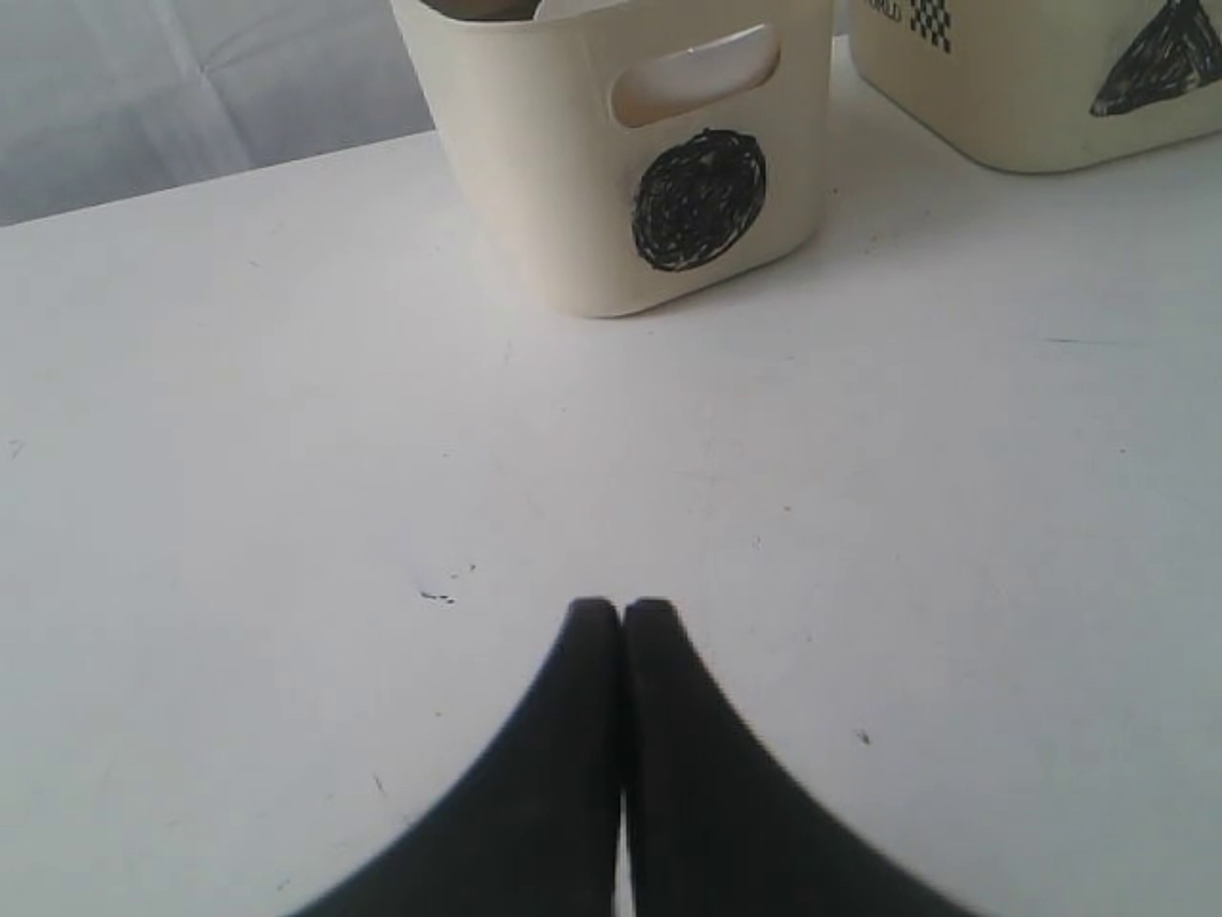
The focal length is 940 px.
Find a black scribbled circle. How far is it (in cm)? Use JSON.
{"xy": [701, 191], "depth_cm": 42.9}
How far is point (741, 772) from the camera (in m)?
0.078
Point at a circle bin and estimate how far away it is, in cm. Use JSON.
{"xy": [631, 186], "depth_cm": 41.3}
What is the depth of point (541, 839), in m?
0.068
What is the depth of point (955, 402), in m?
0.380
